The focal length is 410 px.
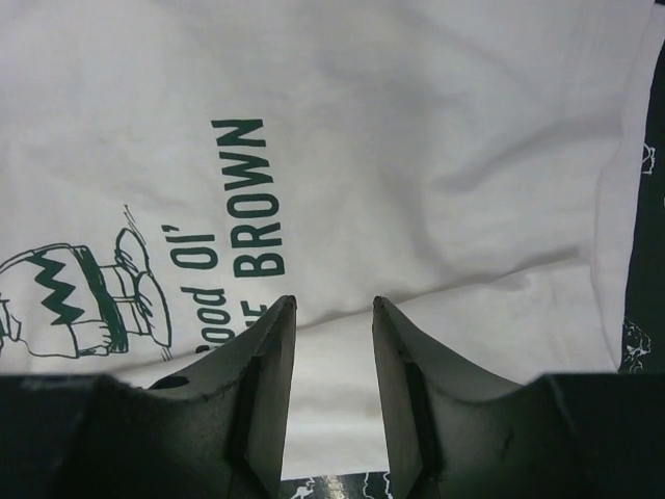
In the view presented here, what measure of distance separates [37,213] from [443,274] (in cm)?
24.5

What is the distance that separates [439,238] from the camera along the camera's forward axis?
230 mm

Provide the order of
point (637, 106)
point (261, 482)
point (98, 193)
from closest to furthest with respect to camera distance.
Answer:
point (261, 482) → point (637, 106) → point (98, 193)

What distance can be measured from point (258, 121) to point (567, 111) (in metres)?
0.158

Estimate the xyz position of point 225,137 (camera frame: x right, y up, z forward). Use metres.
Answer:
(-0.060, 0.063, 0.219)

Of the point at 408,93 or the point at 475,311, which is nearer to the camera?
the point at 408,93

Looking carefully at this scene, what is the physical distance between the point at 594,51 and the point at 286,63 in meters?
0.151

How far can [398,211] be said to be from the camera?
8.90 inches

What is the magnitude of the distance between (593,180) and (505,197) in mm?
45

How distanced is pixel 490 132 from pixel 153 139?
7.19 inches

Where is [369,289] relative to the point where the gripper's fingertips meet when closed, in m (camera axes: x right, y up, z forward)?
(0.021, -0.002, 0.094)

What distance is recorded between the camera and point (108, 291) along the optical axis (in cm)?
25.3

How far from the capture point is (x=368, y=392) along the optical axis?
0.265m

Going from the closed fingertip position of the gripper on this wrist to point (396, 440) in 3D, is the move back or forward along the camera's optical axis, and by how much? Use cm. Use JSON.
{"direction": "back", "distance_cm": 5.3}

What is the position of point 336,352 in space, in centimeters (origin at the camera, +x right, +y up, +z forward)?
(0.0, -6.2, 25.5)

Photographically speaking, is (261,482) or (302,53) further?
(302,53)

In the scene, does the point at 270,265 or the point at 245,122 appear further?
the point at 270,265

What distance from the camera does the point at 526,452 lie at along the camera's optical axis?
0.038 meters

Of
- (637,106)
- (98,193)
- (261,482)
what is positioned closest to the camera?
(261,482)

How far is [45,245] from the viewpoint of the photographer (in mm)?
248

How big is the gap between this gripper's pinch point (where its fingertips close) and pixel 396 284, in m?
0.099

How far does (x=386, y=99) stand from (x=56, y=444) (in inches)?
7.98

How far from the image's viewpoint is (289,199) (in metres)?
0.224

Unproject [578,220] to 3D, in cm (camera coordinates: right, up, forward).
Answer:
(13.1, 1.8, 21.9)

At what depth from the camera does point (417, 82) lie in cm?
20.4

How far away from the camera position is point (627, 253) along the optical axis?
0.223 m

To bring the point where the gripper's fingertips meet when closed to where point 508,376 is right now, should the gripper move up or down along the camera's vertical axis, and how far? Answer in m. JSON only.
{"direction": "down", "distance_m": 0.058}
